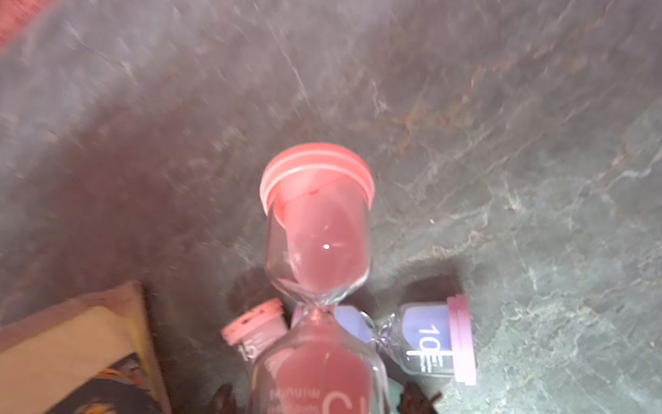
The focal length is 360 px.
[INFO] straight-line distance the surface at (397, 300) to the surface at (640, 162) (mm): 151
[INFO] est. distance the surface at (96, 176) to the surface at (104, 133) (mm): 39
[INFO] farthest of the surface at (646, 130) and the surface at (104, 133): surface at (104, 133)
[INFO] front-most of the surface at (96, 176), the surface at (634, 172): surface at (634, 172)
[INFO] estimated 3D distance, the surface at (634, 172) to the surface at (646, 130) (mm): 22
